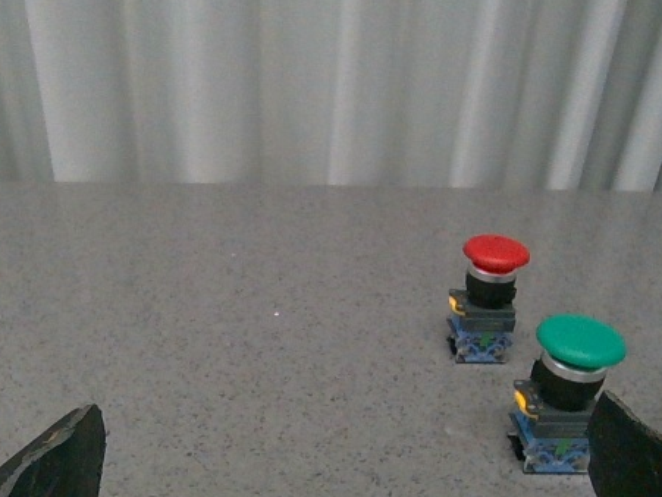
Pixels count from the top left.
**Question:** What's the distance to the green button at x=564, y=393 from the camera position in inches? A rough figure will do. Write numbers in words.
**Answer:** eleven inches

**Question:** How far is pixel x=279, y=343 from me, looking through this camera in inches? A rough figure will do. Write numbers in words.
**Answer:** fifteen inches

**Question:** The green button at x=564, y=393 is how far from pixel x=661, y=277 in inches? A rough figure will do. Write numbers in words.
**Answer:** eleven inches

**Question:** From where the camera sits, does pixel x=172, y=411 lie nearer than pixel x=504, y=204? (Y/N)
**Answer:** Y

